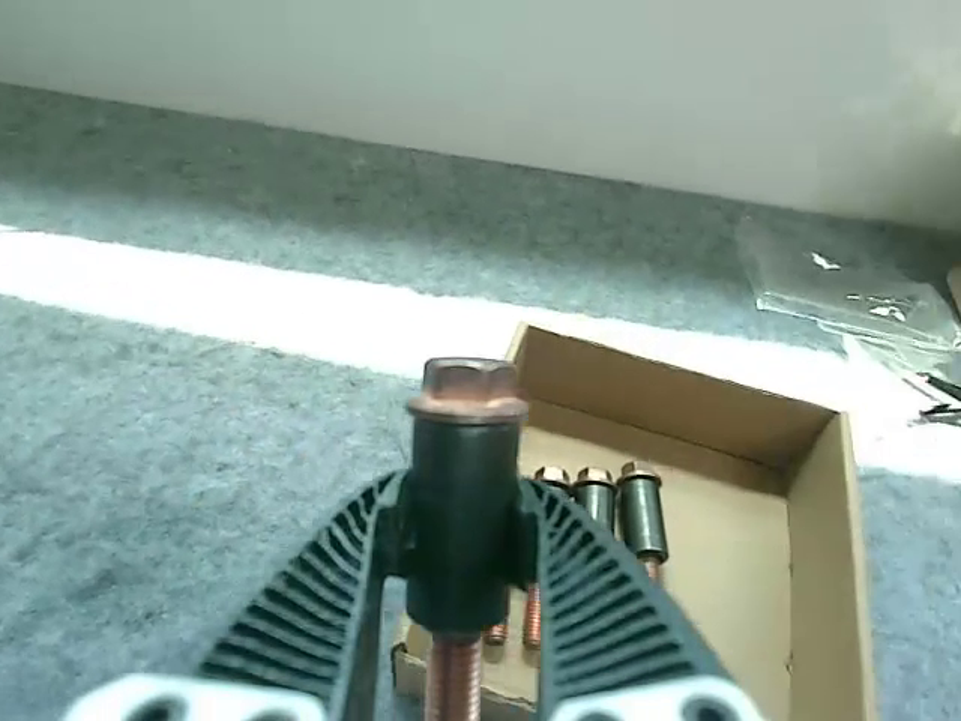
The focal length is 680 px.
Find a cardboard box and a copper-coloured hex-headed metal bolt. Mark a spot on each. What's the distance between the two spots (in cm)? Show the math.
Cardboard box: at (762, 506), depth ≈ 31.6 cm
Copper-coloured hex-headed metal bolt: at (638, 484), depth ≈ 29.5 cm
Gap in the image plane ≈ 6.3 cm
Depth gap = 31.6 - 29.5 = 2.1 cm
Distance = √(gap in the image plane² + depth gap²) = √(6.3² + 2.1²) = 6.6 cm
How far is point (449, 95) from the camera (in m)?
0.451
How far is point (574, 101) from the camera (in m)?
0.445
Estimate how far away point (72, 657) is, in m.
0.241
